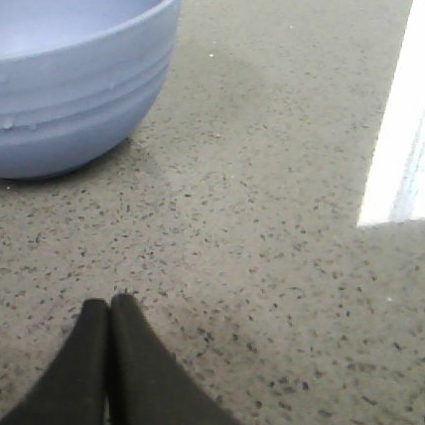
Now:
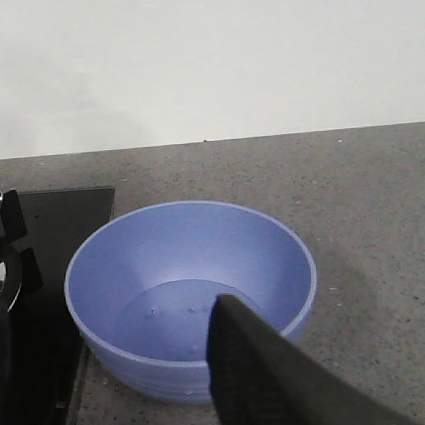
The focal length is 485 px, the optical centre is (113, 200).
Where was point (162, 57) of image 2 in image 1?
out of view
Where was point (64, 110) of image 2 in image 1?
out of view
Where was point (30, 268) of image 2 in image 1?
out of view
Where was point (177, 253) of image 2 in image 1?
[25, 42]
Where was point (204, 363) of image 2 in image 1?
[19, 61]
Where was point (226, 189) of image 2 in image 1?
hidden
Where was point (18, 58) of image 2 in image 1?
out of view
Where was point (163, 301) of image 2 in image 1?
hidden
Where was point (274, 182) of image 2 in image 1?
hidden
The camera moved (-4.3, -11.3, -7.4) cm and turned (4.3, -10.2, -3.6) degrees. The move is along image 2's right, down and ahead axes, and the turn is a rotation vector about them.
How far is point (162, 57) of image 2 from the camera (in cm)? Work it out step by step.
Same point in image 1: out of view, so can't triangulate
Depth by eye ≈ 55.3 cm
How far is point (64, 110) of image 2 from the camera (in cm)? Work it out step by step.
Same point in image 1: out of view, so can't triangulate
Depth by eye ≈ 59.7 cm
